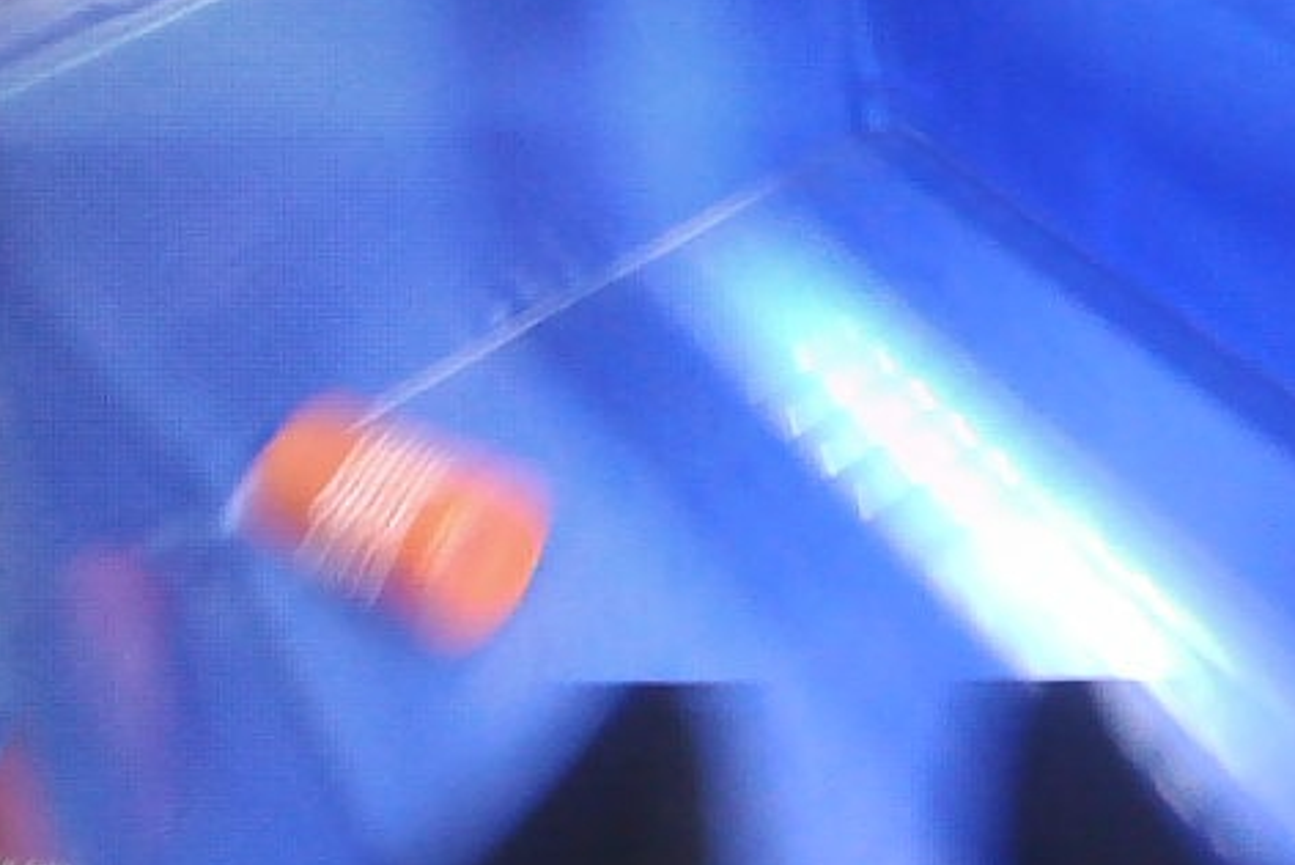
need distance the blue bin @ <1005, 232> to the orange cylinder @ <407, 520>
About 217 mm
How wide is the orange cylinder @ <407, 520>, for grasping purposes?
About 56 mm
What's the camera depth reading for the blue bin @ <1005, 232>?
About 467 mm
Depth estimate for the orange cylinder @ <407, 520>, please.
About 410 mm
